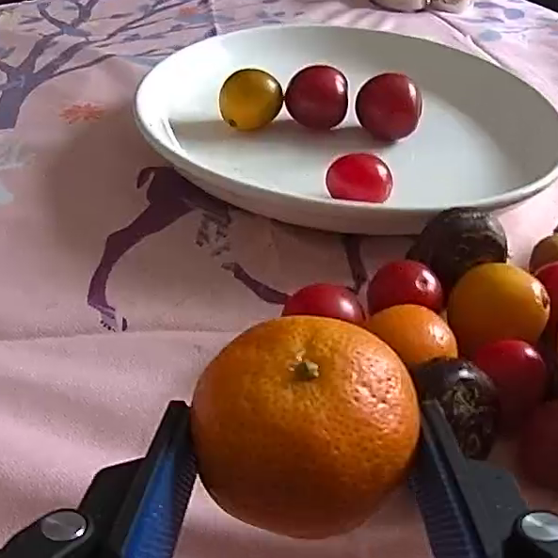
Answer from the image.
Input: Suppose the red cherry tomato near (359, 178) leans over sideways onto the yellow tomato near (251, 98). Which side of the red cherry tomato near (359, 178) should be propped, left or right, camera's view?
Output: Left.
Input: From the camera's view, which side of the red cherry tomato near (359, 178) faces away from the yellow tomato near (251, 98), right or left, so a sideways reach there won't hit the yellow tomato near (251, 98)?
Output: Right.
Input: Is it false that the white oval plate near (480, 105) sits right of the photo's centre?
Output: No.
